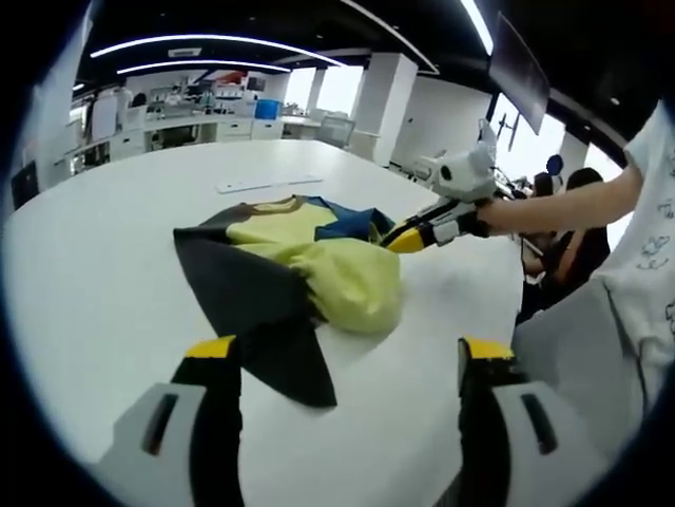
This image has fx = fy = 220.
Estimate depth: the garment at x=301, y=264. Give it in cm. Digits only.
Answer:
24.4
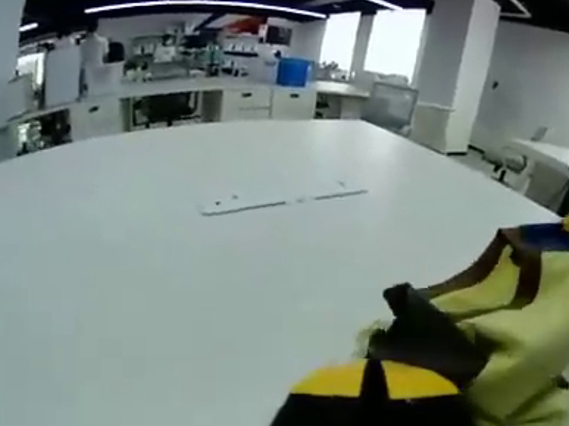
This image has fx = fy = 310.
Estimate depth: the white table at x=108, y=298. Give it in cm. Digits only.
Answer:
29.1
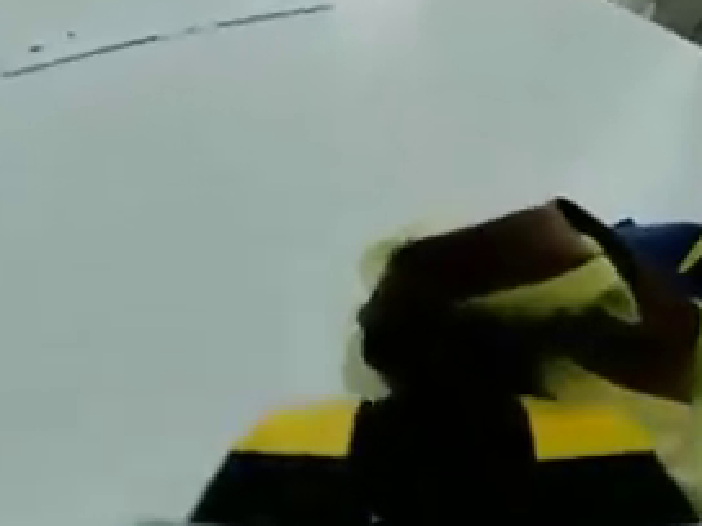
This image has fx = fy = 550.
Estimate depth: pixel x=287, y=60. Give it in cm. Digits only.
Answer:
37.9
